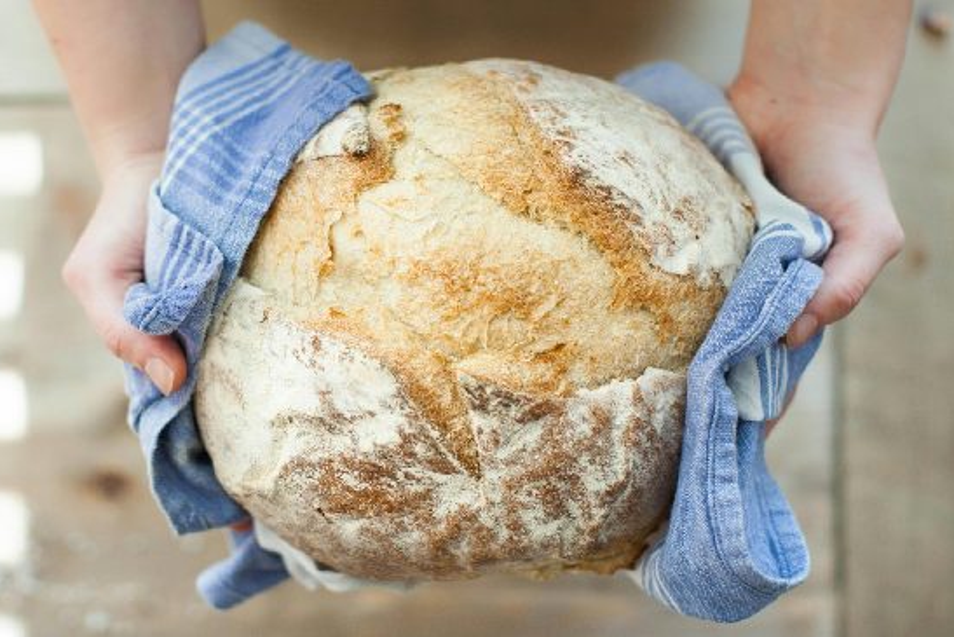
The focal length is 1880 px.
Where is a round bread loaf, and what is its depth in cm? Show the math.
Pixel: (473, 327)
Opposite edges: (285, 536), (661, 112)
Span in pixels = sqrt((661 - 285)^2 + (536 - 112)^2) = 567 px
Actual span ≈ 22.0 cm
Distance = focal length * actual span / span in pixels = 1880 * 22.0 / 567 = 72.9 cm
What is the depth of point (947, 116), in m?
1.055
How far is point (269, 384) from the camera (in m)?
0.735
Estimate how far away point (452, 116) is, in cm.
74.7
